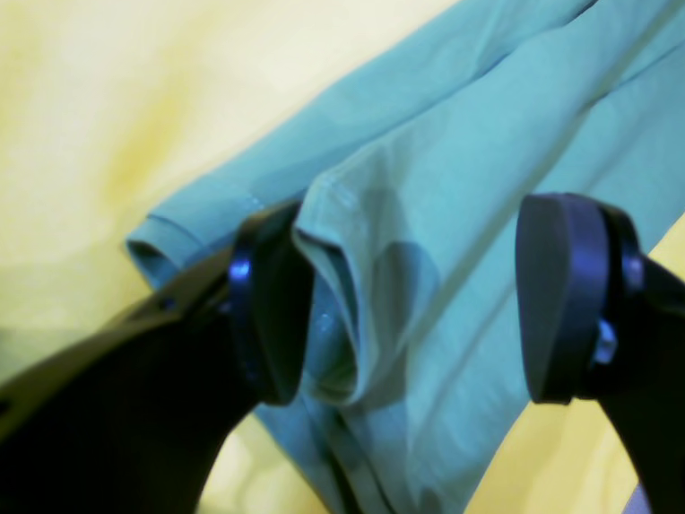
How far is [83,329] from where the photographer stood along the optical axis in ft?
0.46

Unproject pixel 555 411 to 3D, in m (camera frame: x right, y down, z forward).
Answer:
(0.097, 0.071, 0.209)

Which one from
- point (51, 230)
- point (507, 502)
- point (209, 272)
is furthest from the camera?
point (507, 502)

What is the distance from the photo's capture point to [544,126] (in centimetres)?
18.8

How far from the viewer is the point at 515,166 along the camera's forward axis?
18.0cm

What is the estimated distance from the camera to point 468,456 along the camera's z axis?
177 millimetres

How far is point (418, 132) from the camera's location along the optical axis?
154 mm

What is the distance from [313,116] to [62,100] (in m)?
0.07

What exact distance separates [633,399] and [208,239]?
10.1cm

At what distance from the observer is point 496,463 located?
0.640 feet

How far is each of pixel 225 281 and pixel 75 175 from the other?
7.3 centimetres

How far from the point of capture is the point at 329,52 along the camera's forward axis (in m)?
0.17

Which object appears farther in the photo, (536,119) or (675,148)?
(675,148)

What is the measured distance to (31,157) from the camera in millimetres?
138

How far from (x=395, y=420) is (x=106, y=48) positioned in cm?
14.1

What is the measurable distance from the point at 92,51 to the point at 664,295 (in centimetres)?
15.2

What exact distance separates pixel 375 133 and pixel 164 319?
10.4cm

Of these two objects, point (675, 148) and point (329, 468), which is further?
point (675, 148)

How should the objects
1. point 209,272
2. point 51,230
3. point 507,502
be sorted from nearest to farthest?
1. point 209,272
2. point 51,230
3. point 507,502

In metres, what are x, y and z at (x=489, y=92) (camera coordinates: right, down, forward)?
(0.056, -0.062, 0.178)

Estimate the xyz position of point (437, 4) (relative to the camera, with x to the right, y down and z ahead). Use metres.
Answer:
(0.039, -0.102, 0.193)

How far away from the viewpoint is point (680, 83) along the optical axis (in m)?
0.26

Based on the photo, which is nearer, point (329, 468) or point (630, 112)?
point (329, 468)
